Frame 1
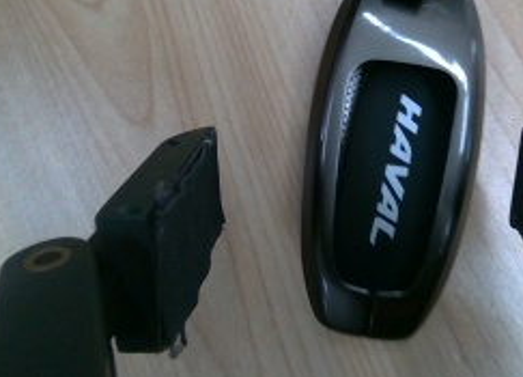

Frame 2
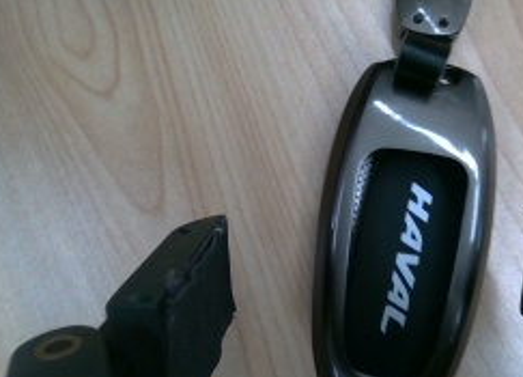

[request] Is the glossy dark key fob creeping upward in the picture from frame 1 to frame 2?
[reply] no
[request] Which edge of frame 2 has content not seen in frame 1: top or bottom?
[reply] top
